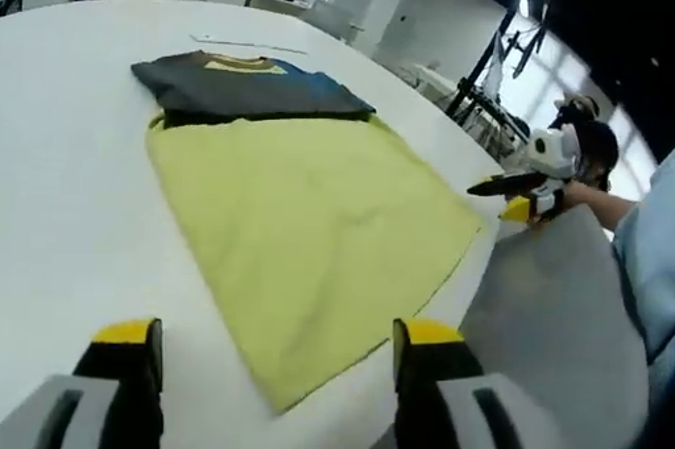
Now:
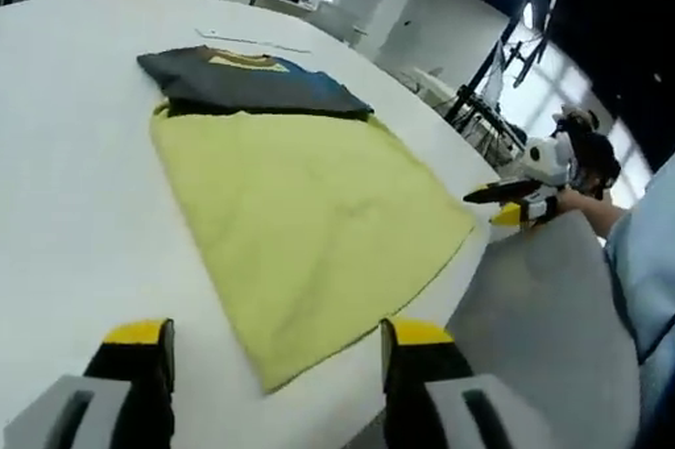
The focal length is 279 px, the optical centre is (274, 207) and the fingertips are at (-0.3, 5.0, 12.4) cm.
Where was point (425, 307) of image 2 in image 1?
[434, 314]
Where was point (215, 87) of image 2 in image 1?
[211, 94]
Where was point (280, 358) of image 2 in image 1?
[289, 378]
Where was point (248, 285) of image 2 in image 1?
[252, 301]
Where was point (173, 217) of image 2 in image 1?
[172, 235]
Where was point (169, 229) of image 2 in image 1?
[168, 248]
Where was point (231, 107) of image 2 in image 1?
[228, 115]
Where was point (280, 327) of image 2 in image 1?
[288, 347]
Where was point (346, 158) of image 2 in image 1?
[348, 162]
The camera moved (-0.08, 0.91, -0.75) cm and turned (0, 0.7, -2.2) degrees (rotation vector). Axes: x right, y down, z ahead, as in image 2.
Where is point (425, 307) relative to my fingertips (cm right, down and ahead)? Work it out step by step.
In image 1: (434, 314)
Lens distortion: too large to triangulate
Depth by eye ≈ 20.5 cm
Right of the camera ≈ 13.1 cm
Down from the camera ≈ 8.7 cm
From the fingertips = (right, down, depth) - fingertips = (13.1, 8.7, 20.5) - (-0.3, 5.0, 12.4) = (13.4, 3.7, 8.1) cm
Would the fingertips close on that exact spot? no
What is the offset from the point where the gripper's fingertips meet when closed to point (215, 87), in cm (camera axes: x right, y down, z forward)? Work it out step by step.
In image 1: (211, 94)
Lens distortion: small
With the camera's turn undone = (211, 94) rotated by (0, -0.7, 2.2) degrees = (212, 91)
Disparity in y = 91 - 87 = 4 px, too small to triangulate
Depth by eye ≈ 29.8 cm
Right of the camera ≈ -6.8 cm
Down from the camera ≈ -13.9 cm
From the fingertips = (right, down, depth) - fingertips = (-6.8, -13.9, 29.8) - (-0.3, 5.0, 12.4) = (-6.5, -18.9, 17.4) cm
Would the fingertips close on that exact spot? no
